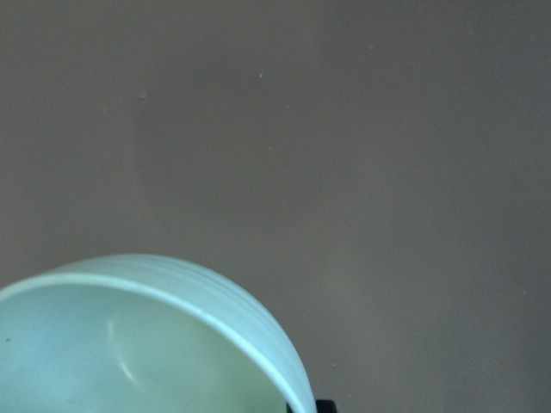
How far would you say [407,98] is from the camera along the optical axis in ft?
0.580

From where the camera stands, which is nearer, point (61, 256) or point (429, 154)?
point (429, 154)

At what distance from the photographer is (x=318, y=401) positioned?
0.488ft

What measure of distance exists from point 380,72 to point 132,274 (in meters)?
0.133

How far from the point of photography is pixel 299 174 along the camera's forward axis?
21.1cm

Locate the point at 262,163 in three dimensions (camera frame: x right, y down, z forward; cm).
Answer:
(-0.8, -2.3, 21.8)

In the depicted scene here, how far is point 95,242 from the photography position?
0.989 ft

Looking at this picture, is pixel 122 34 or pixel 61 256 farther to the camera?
pixel 61 256

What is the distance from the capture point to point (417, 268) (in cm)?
20.3

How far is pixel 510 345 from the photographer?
0.649 ft

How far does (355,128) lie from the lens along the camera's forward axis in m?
0.191

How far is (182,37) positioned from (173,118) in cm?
4.5

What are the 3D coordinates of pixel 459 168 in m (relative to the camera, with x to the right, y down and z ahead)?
(0.082, -0.017, 0.178)

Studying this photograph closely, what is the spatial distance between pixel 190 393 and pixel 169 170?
129mm

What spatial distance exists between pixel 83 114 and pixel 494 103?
0.237 meters

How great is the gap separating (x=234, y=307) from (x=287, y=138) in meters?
0.109

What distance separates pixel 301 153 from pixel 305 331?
11.2 cm

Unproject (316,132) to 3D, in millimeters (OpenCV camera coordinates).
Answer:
(20, -37, 199)

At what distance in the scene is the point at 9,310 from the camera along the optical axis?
0.456 ft

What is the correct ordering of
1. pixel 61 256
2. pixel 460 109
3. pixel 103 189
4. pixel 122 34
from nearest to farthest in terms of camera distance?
pixel 460 109 → pixel 122 34 → pixel 103 189 → pixel 61 256

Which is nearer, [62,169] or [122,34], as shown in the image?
[122,34]

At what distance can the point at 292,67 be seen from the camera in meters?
0.193

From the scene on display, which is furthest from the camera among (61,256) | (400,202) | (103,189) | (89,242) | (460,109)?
(61,256)
